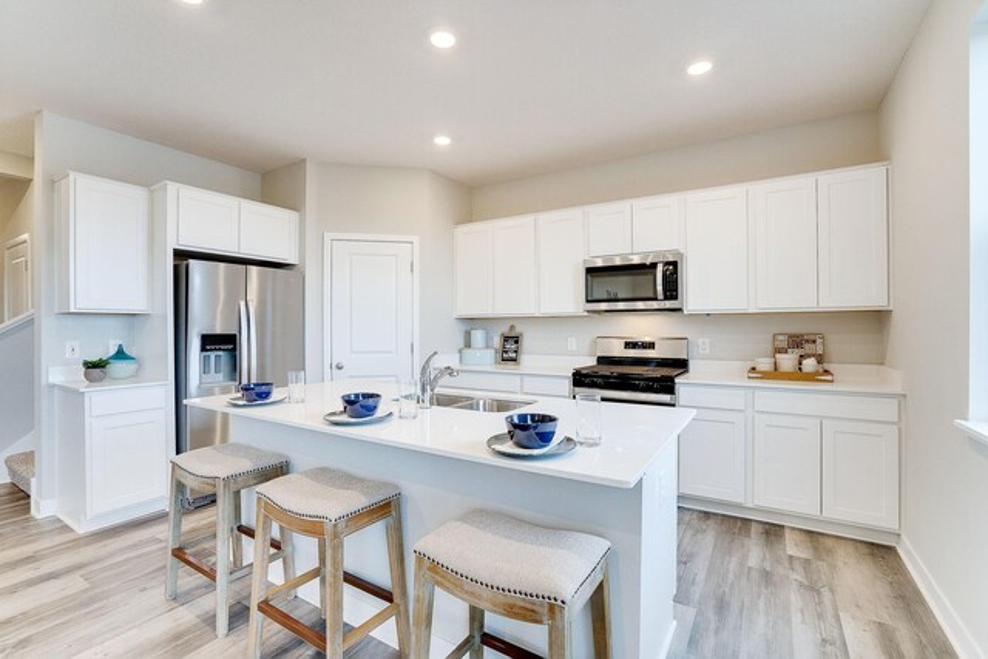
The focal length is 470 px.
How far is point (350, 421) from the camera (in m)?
1.839
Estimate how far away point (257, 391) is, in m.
2.190
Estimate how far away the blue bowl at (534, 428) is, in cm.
138.0
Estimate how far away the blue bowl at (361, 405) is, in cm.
185.0
